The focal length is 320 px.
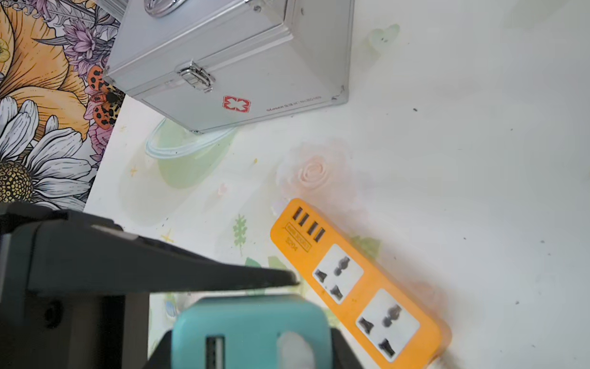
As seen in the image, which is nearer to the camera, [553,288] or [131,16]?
[553,288]

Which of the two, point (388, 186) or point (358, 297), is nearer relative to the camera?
point (358, 297)

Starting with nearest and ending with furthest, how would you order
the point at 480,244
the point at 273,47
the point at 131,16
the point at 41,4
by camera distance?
the point at 480,244
the point at 273,47
the point at 131,16
the point at 41,4

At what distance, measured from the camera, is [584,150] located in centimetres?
25.6

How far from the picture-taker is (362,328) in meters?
0.264

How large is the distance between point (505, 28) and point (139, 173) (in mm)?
545

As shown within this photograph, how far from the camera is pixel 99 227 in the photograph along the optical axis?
0.106 m

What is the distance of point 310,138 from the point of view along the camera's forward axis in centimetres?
38.0

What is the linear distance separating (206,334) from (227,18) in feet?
0.830

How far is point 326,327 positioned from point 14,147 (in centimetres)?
72.1

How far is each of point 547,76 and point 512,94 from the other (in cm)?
2.4

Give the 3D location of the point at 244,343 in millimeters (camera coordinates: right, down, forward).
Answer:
(-14, 39, 87)

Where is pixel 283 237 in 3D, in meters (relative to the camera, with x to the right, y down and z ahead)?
(-0.015, 0.048, 0.324)

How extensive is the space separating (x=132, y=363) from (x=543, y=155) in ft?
0.990

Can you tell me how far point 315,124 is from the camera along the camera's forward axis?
1.251 ft

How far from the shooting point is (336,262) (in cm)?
28.9

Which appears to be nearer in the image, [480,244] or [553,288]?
[553,288]

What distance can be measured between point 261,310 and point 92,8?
2.666ft

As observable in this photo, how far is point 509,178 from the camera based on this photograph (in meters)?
0.273

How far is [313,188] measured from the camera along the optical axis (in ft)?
1.178

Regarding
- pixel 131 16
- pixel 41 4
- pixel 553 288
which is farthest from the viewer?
pixel 41 4

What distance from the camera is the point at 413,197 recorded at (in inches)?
11.97

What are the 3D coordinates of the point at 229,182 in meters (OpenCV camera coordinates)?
(-0.092, -0.003, 0.428)
